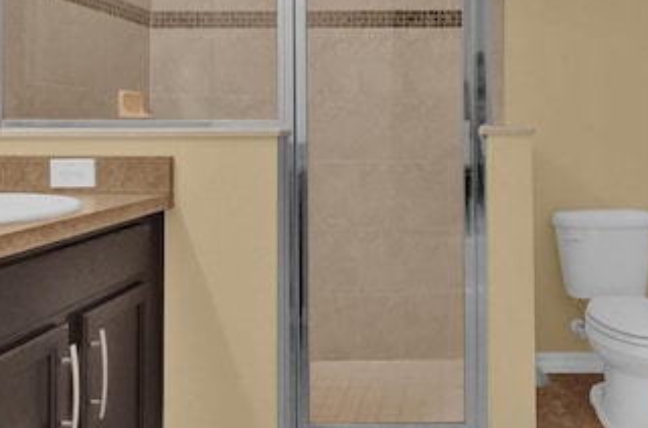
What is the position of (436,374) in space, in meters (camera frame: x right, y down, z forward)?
(0.34, 0.47, 1.90)

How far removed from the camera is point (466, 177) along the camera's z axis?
5.85ft

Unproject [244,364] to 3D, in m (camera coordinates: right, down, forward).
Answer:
(-0.21, 0.41, 1.92)

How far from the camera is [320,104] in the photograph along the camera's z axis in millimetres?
1867

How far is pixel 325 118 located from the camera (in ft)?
6.15

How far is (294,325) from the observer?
193cm

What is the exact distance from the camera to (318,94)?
1.86m

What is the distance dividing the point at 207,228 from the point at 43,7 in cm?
88

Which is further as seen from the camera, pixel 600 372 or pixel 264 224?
pixel 600 372

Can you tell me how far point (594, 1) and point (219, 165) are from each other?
68.5 inches

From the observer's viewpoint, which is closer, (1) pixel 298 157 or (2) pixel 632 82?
(1) pixel 298 157

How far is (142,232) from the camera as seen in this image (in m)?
1.79

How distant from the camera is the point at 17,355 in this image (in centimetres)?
134

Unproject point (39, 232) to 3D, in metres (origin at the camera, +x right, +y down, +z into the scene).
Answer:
(-0.52, 0.02, 1.33)

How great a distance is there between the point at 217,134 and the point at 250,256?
1.16ft

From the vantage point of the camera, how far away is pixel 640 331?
76.8 inches

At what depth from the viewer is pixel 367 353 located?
1.95m

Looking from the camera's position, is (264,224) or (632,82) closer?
(264,224)

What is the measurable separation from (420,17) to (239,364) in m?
1.11

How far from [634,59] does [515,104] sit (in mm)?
552

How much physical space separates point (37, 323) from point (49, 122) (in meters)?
0.82
